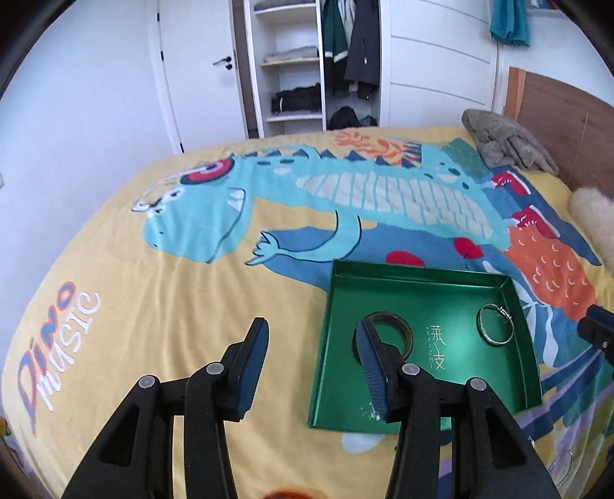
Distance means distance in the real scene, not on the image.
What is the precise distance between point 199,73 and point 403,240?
200.6 cm

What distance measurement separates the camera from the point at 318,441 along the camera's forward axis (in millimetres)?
196

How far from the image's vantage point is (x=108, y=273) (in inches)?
14.90

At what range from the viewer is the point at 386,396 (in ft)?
0.22

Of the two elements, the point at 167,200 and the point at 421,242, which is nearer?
the point at 421,242

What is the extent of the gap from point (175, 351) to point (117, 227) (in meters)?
0.50

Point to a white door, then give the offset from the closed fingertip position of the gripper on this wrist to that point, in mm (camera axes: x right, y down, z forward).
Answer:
(199, 73), offset (-897, -1533, 1140)

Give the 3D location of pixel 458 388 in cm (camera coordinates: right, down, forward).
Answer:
(5.5, 4.8, 6.7)

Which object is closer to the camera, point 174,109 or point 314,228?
point 314,228

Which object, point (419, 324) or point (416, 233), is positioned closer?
point (419, 324)

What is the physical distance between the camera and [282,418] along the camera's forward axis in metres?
0.21

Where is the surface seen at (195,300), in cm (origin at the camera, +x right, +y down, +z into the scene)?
(-17.7, 5.9, 32.5)

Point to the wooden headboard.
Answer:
(564, 111)

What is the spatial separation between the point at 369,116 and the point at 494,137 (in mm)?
1060

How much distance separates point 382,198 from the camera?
0.47 m

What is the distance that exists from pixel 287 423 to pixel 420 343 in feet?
0.62

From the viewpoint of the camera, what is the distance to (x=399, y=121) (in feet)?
3.70

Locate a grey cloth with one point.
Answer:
(507, 139)

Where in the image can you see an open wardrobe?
[302, 65]

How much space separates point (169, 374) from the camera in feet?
0.80

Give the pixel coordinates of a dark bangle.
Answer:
(400, 326)

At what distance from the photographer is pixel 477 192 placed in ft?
1.66

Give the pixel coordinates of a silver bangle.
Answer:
(494, 324)
